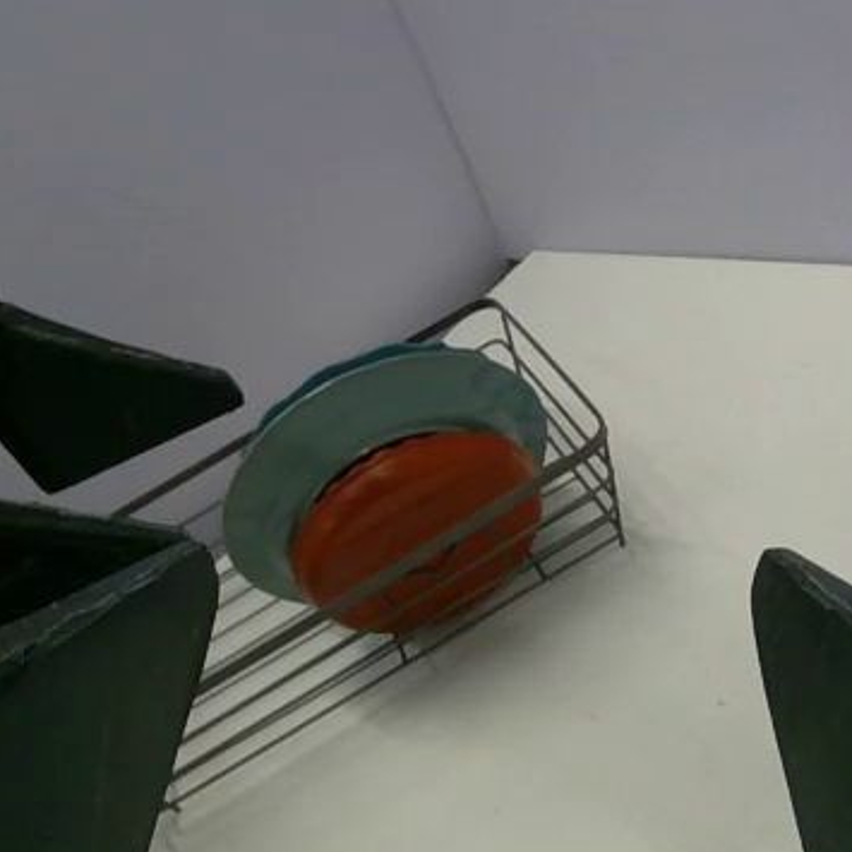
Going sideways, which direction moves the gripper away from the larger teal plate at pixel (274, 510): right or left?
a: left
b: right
b

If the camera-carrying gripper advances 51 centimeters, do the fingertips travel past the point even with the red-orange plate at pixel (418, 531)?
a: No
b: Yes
b

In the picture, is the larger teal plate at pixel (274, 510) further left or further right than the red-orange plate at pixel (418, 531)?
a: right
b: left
b

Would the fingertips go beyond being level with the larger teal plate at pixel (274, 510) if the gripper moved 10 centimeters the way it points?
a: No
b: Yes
a

